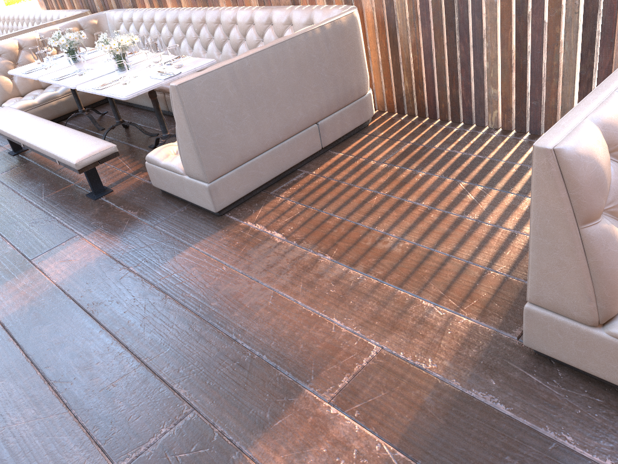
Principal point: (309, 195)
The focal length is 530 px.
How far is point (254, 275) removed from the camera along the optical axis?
8.82ft

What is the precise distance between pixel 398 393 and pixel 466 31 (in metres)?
2.45

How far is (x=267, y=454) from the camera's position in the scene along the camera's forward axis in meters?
1.80

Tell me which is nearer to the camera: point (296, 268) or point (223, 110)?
point (296, 268)

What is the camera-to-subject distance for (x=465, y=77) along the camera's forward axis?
142 inches

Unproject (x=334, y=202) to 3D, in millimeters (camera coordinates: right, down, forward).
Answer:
(149, 40, 3176)

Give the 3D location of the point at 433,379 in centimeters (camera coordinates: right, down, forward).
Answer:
(45, 67, 194)

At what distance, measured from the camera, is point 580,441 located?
1.64 m

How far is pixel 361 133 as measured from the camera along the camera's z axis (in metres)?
4.00

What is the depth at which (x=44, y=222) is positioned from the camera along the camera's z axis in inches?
145

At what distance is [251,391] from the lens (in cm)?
205

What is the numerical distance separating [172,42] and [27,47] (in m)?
1.73

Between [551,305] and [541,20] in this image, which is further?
[541,20]

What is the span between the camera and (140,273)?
2894 mm

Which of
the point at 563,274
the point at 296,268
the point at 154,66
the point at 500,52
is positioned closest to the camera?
the point at 563,274

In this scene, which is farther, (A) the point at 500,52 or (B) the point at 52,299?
(A) the point at 500,52

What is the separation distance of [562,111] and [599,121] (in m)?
1.78

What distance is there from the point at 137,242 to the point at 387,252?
1.52 m

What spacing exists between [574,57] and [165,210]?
2.65m

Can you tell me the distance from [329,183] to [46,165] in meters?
2.73

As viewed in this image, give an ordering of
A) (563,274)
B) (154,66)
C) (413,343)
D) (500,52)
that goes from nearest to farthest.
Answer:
1. (563,274)
2. (413,343)
3. (500,52)
4. (154,66)

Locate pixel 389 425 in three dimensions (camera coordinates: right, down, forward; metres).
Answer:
(0.27, 0.78, 1.81)

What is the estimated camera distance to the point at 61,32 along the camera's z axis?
5.10 metres
